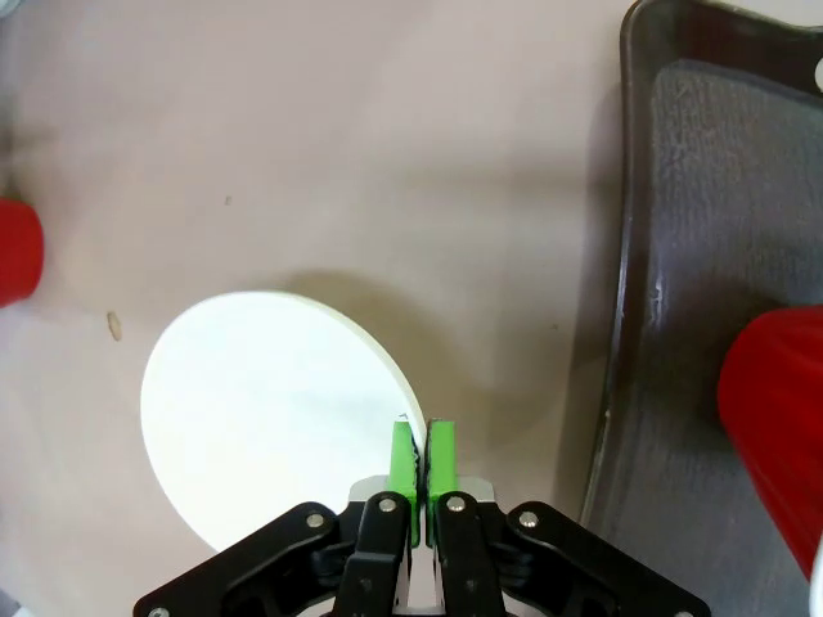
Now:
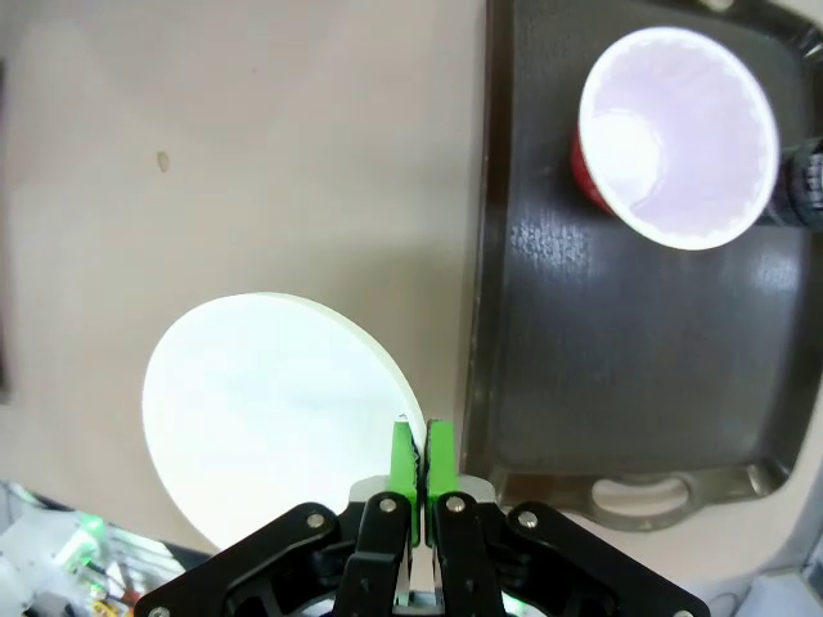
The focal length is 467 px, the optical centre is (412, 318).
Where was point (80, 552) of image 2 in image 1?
out of view
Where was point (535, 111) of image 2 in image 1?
[680, 301]
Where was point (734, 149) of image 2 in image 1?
out of view
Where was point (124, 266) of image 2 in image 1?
[87, 446]
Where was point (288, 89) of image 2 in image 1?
[280, 239]
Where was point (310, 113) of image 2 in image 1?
[316, 284]
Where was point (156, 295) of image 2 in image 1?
[128, 490]
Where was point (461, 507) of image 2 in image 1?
on the gripper
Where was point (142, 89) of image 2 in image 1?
[83, 210]
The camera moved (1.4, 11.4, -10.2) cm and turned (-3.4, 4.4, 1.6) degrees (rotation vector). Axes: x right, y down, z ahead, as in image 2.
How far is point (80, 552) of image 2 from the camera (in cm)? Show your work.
In image 1: out of view, so can't triangulate
Estimated depth: about 54.6 cm
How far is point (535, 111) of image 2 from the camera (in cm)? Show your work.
In image 1: (680, 301)
Lens distortion: too large to triangulate
Estimated depth: about 27.3 cm
